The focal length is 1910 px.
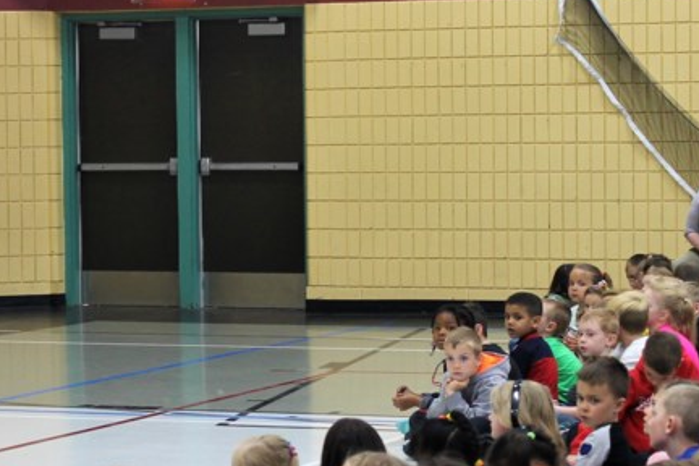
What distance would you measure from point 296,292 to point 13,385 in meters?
4.53

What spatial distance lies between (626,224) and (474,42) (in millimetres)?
1750

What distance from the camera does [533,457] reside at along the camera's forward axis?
4.78 metres

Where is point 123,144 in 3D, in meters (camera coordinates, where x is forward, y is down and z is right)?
(15.48, -0.71, -1.83)

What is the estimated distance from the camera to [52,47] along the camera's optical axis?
50.5 ft

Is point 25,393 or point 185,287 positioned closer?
point 25,393

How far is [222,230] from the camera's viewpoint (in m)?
15.4

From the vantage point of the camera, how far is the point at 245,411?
32.3 ft

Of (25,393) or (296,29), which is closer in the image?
(25,393)

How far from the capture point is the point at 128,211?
15.6 m

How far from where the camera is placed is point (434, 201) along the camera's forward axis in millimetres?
14457

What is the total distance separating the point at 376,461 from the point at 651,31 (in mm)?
10150

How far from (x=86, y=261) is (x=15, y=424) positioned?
631 cm

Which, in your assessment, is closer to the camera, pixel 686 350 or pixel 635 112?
pixel 686 350

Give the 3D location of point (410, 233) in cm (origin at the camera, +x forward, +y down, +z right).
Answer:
(1455, 1, 46)

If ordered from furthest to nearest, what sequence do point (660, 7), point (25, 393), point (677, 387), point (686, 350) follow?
point (660, 7), point (25, 393), point (686, 350), point (677, 387)

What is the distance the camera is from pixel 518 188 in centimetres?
1424

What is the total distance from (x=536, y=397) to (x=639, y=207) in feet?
28.3

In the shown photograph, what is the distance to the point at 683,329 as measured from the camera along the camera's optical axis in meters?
7.62

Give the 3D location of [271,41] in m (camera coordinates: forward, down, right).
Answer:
(15.10, -1.50, -0.62)

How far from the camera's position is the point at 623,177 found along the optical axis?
1400 cm

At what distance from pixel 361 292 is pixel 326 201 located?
750mm

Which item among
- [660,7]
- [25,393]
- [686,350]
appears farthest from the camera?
[660,7]
